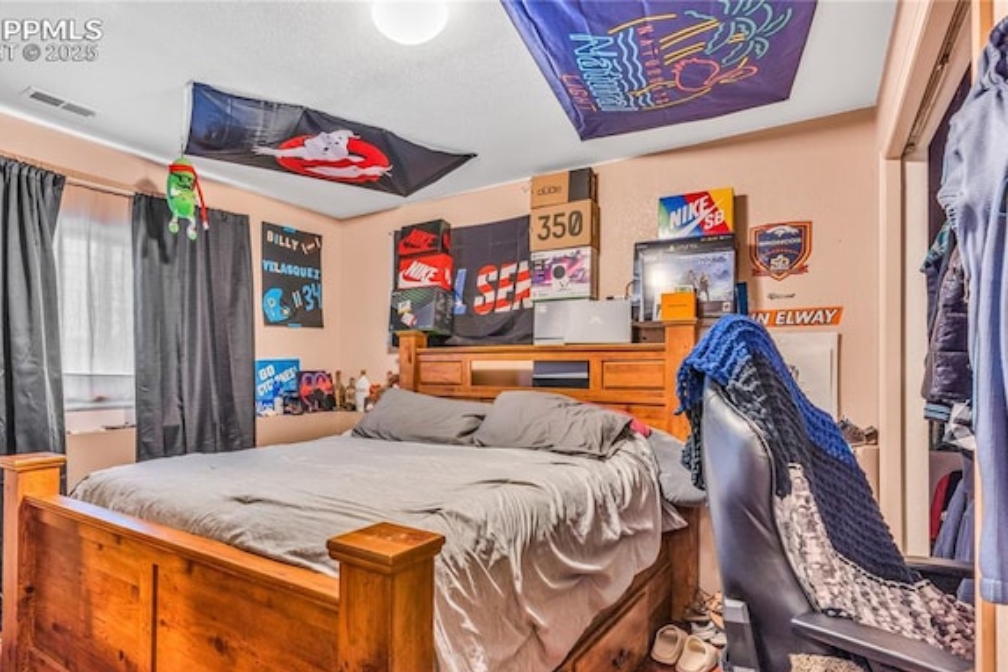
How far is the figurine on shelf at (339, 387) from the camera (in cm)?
416.0
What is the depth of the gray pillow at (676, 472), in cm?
244.1
